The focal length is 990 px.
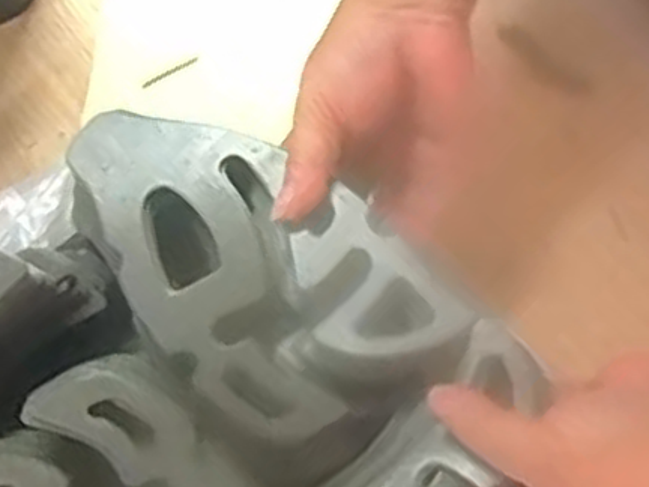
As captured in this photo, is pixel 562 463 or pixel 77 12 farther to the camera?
pixel 77 12

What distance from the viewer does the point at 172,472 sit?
423mm

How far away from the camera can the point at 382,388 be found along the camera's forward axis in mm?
431

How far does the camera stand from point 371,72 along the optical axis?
0.427 m

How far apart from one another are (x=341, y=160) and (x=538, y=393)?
0.129 metres

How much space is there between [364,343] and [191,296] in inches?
3.15

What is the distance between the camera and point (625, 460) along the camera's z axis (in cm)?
37.0

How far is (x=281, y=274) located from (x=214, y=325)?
37 millimetres

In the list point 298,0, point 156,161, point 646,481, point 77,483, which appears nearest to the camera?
point 646,481

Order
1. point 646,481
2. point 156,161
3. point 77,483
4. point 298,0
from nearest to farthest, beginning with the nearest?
point 646,481, point 77,483, point 156,161, point 298,0

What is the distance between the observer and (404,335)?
0.431m

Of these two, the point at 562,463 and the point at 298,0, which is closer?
the point at 562,463

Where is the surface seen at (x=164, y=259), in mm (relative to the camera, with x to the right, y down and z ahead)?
(-72, 6, 452)

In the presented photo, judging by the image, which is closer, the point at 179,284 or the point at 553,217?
the point at 179,284

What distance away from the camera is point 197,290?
1.468 feet

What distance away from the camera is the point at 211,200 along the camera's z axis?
1.496 ft

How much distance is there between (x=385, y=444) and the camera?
43.1 centimetres

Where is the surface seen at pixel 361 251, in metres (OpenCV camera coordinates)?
(0.016, 0.003, 0.440)

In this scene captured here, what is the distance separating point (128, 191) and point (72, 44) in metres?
0.172

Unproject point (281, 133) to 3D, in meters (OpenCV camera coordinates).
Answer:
(-0.025, -0.064, 0.568)

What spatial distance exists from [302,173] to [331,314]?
63 mm

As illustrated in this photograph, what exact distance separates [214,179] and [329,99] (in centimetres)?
6.8

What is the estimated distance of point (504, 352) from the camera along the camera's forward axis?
0.420m
